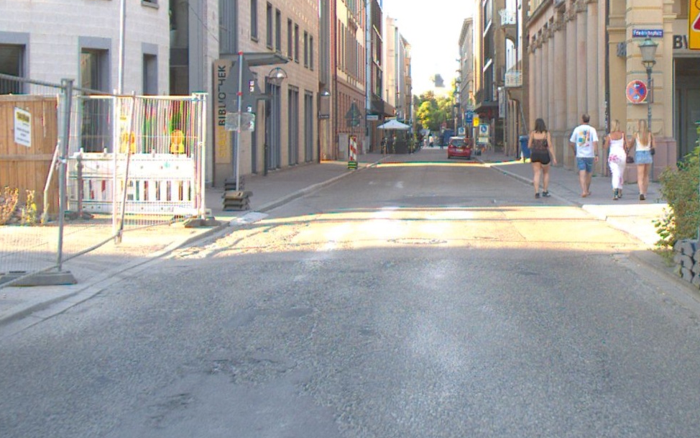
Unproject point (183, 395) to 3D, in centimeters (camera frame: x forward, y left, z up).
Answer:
(714, 98, -99)

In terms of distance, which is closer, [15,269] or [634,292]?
[634,292]

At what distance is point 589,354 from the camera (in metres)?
7.93

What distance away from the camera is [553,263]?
513 inches

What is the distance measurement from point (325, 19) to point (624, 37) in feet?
112

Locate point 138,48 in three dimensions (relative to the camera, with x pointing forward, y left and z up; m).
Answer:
(26.62, 4.76, 3.67)

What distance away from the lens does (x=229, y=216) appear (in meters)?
20.8

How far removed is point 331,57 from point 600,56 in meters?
34.9

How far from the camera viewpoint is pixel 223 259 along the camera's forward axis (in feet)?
46.4

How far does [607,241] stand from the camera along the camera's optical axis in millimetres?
15543

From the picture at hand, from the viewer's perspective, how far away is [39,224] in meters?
19.0

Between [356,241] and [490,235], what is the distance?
1.98 metres

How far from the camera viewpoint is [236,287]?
38.3 ft

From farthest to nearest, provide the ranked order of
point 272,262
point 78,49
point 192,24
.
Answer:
point 192,24 > point 78,49 > point 272,262

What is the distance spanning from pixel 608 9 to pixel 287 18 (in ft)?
55.4

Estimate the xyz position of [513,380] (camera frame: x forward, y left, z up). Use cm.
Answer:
(720, -101, -95)

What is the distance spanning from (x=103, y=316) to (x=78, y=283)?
2047mm

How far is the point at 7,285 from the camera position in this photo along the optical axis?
12.2 m

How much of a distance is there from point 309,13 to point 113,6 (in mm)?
30576

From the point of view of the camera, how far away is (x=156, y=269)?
13678mm

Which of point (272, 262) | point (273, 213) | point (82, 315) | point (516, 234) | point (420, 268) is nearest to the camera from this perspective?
point (82, 315)

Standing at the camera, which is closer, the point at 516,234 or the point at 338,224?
the point at 516,234

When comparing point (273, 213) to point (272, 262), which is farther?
point (273, 213)
